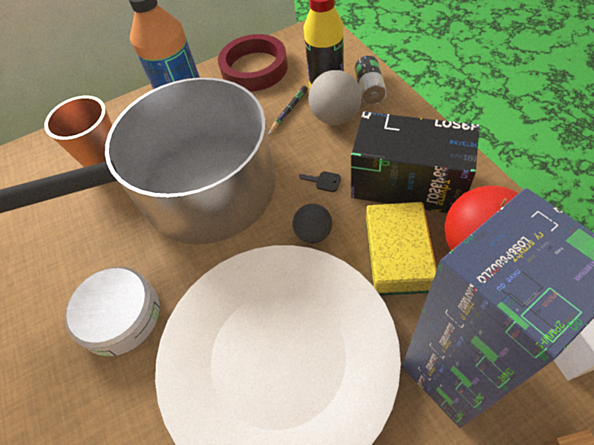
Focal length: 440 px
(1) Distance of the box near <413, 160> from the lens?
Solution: 43.8 cm
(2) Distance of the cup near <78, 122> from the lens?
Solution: 55.1 cm
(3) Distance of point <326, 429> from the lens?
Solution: 37.4 cm
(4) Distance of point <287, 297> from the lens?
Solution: 44.9 cm
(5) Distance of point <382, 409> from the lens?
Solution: 37.1 cm
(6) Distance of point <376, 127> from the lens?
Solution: 46.7 cm
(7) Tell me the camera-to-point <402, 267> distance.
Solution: 42.3 cm
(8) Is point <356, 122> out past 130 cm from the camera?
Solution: No
